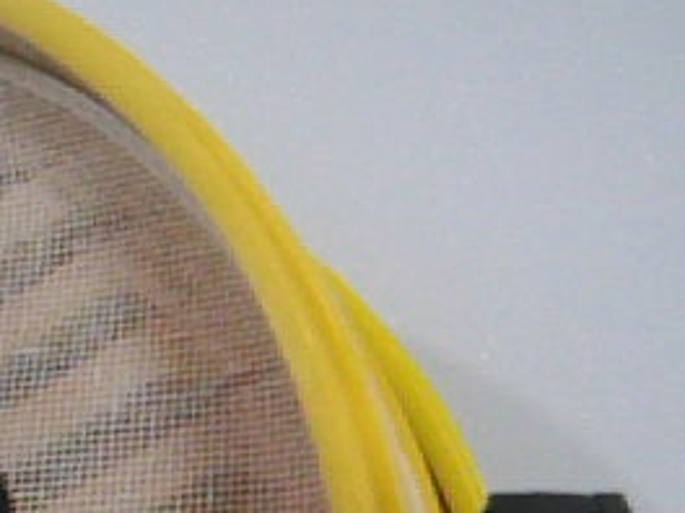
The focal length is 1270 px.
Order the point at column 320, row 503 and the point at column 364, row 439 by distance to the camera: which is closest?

The point at column 364, row 439.

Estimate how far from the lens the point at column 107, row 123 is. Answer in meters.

0.177 meters.

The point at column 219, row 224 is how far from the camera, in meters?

0.147 meters.

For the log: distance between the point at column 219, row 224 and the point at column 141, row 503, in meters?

0.051 meters.

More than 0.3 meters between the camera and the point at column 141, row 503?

No.

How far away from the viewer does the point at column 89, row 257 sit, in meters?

0.186 meters.

